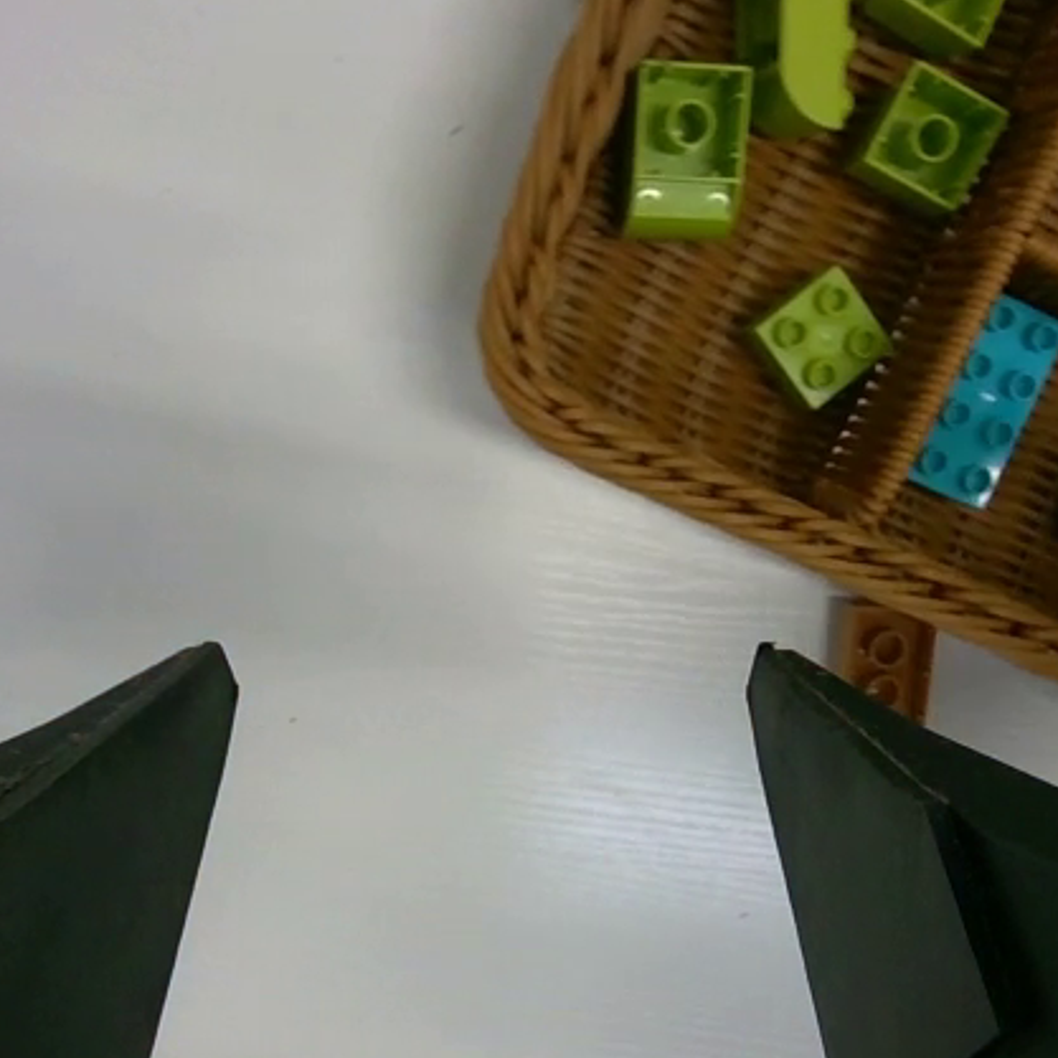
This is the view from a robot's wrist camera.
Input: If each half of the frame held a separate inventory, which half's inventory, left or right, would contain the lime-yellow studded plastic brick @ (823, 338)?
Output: right
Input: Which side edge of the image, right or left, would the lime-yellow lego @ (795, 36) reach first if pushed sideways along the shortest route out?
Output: right
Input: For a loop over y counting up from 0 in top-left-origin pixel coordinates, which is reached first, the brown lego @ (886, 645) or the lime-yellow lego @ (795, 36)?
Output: the lime-yellow lego
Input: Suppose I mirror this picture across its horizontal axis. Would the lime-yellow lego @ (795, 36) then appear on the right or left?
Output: right
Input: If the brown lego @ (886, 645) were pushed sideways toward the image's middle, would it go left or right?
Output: left
